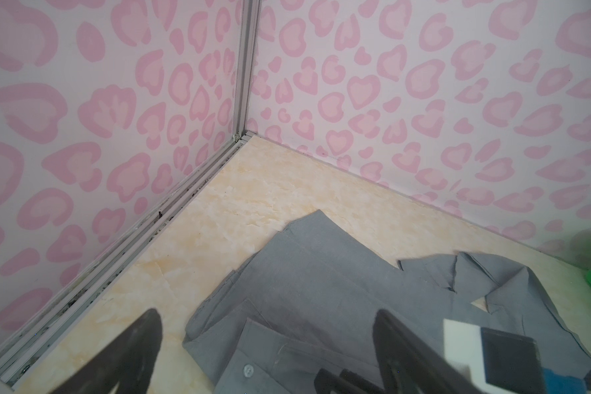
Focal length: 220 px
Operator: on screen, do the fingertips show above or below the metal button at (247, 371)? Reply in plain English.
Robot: The fingertips appear above the metal button at (247, 371) in the image.
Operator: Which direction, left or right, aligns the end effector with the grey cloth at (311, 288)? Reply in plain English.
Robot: The lateral correction needed for the grey cloth at (311, 288) is to the right.
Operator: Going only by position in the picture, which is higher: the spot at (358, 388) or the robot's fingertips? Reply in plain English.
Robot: The robot's fingertips are higher in the picture.
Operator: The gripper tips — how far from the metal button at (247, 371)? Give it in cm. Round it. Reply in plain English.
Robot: The distance separating the metal button at (247, 371) from the fingertips is 24 centimetres.
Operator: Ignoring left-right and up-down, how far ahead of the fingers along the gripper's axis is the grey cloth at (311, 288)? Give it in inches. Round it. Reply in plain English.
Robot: Looking down the gripper's axis, the fingertips are behind the grey cloth at (311, 288) by 8 inches.
